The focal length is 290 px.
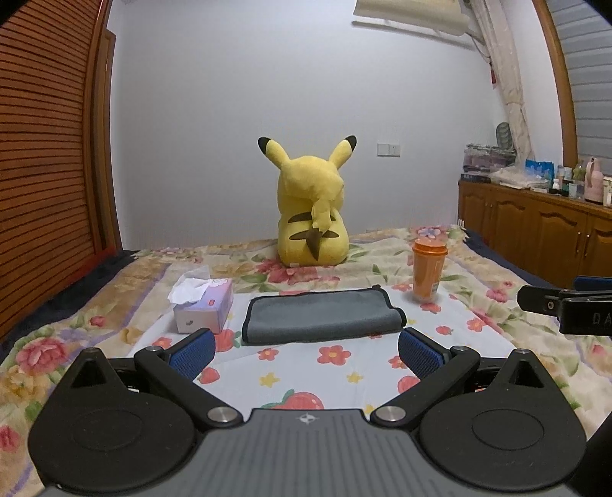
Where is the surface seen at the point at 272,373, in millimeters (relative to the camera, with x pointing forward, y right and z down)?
(405, -55, 164)

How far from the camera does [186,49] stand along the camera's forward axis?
1.412 m

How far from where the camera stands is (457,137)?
178.5 centimetres

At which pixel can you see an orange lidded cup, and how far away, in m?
[428, 270], 0.579 m

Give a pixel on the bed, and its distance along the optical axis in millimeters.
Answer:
(114,306), 596 millimeters

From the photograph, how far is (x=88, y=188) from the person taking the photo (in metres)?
0.754

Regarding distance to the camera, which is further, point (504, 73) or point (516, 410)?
point (504, 73)

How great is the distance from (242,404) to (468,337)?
407 millimetres

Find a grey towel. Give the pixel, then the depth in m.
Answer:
(321,319), 0.523 m

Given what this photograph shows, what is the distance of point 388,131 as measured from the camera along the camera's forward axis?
5.776ft

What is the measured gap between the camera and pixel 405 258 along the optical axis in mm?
959

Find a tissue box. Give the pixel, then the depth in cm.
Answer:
(205, 306), 49.9 cm

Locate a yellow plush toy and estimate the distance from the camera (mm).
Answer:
[312,214], 848 mm

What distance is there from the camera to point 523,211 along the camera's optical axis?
1269 mm

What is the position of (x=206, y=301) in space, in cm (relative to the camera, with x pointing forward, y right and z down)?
(51.2, -19.5, 7.0)

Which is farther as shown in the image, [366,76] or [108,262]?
[366,76]

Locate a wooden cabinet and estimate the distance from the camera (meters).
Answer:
[536,226], 1.177 meters

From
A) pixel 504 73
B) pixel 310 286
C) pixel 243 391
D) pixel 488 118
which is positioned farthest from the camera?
pixel 488 118

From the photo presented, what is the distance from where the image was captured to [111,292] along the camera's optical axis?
2.145 ft

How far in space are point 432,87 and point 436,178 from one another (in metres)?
0.711

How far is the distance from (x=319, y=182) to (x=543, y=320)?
2.365ft

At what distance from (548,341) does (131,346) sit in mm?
845

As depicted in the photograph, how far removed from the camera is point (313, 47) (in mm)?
1520
